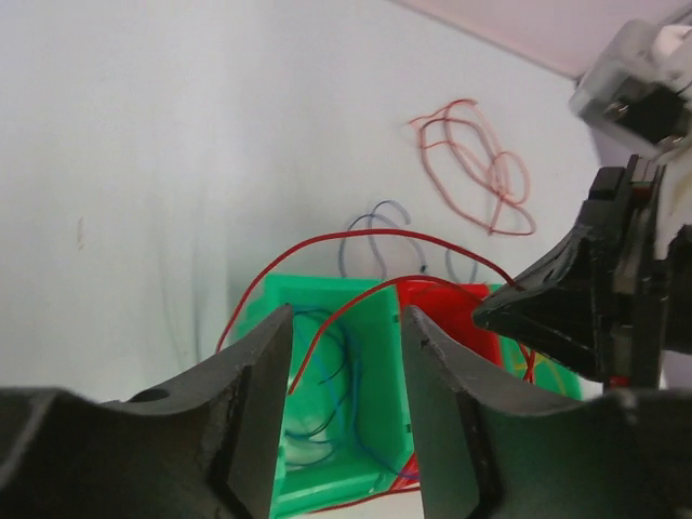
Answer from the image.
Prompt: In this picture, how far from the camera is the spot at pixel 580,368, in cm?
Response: 22.2

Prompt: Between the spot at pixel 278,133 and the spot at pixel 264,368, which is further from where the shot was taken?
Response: spot at pixel 278,133

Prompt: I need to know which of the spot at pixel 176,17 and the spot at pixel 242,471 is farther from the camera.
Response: spot at pixel 176,17

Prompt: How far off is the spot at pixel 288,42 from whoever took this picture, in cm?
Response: 49.0

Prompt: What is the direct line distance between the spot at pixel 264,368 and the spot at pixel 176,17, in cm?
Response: 44.2

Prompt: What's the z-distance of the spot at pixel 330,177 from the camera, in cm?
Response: 46.6

